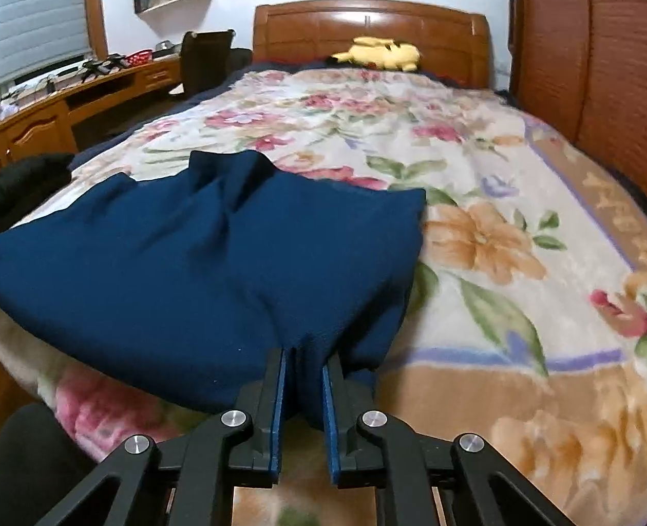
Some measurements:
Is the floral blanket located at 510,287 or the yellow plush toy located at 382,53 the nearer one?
the floral blanket
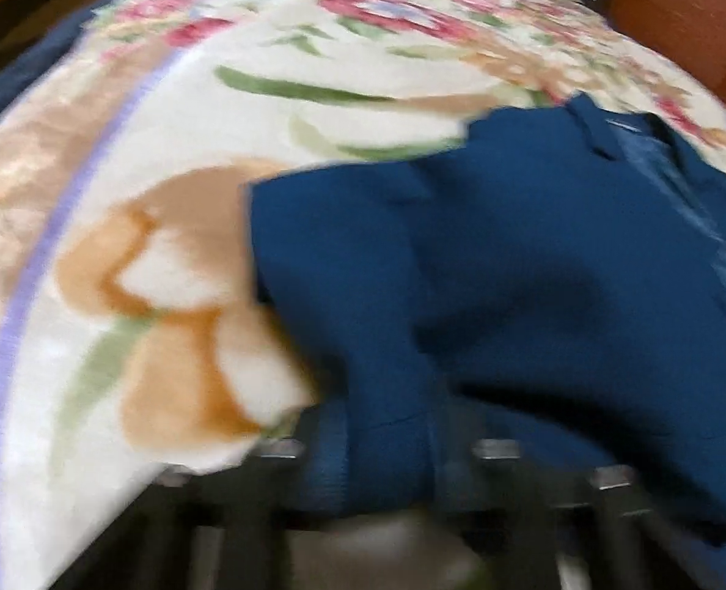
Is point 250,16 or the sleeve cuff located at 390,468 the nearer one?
the sleeve cuff located at 390,468
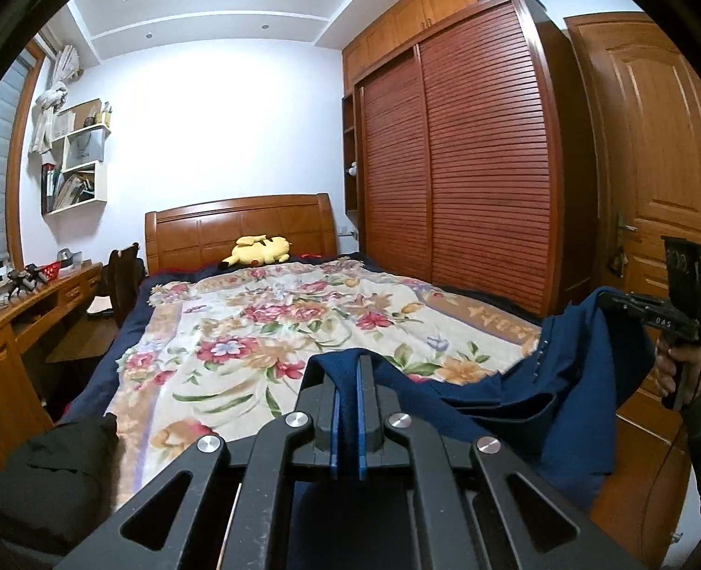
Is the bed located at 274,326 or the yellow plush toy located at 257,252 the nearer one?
the bed
